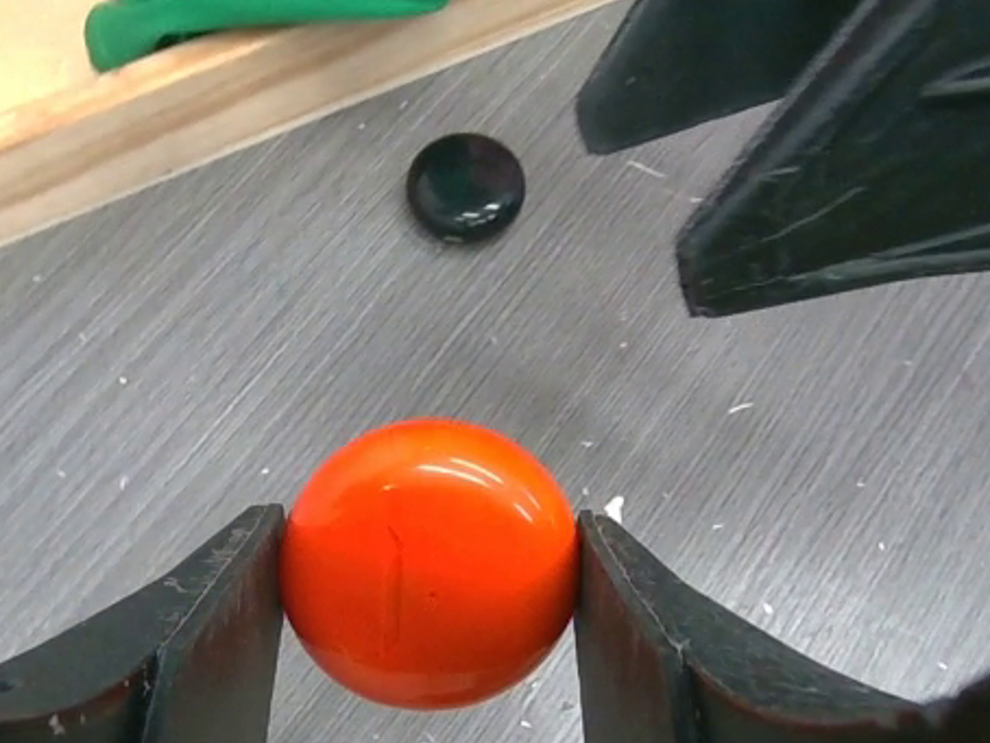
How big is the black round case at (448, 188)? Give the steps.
Real size ≈ 4.8 cm
Edges: (406, 188), (524, 188)
Size in the image = 524 - 406 = 118 px
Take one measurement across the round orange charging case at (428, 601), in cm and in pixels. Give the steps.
Real size ≈ 4.7 cm
Edges: (428, 419), (428, 709)
Size in the image = 709 - 419 = 290 px
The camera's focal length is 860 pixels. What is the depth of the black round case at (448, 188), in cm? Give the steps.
Distance from the camera = focal length · real size / size in the image = 860 · 4.8 / 118 = 35.0 cm
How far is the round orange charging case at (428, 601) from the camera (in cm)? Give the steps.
Distance from the camera = focal length · real size / size in the image = 860 · 4.7 / 290 = 13.9 cm
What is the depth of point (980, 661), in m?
0.29
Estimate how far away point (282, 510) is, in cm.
14.7
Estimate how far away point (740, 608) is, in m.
0.30
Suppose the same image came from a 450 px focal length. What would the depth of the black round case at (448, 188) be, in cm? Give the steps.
Distance from the camera = focal length · real size / size in the image = 450 · 4.8 / 118 = 18.3 cm
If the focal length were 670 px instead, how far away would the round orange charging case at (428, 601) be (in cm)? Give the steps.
Distance from the camera = focal length · real size / size in the image = 670 · 4.7 / 290 = 10.9 cm
